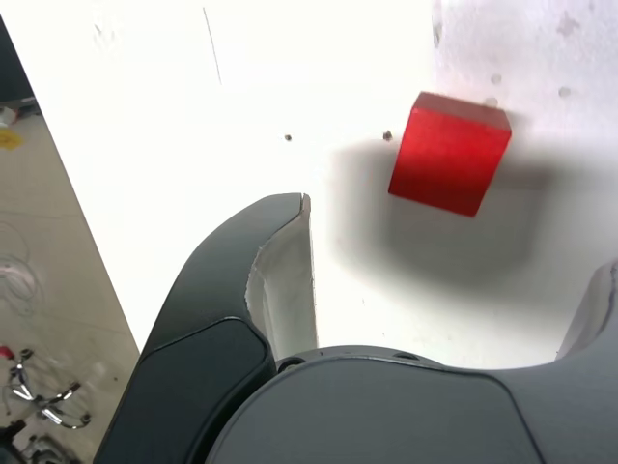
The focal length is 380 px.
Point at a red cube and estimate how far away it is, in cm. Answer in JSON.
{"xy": [449, 153], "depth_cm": 15.8}
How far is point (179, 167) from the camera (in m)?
0.262
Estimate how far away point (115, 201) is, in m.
0.301
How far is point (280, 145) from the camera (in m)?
0.227
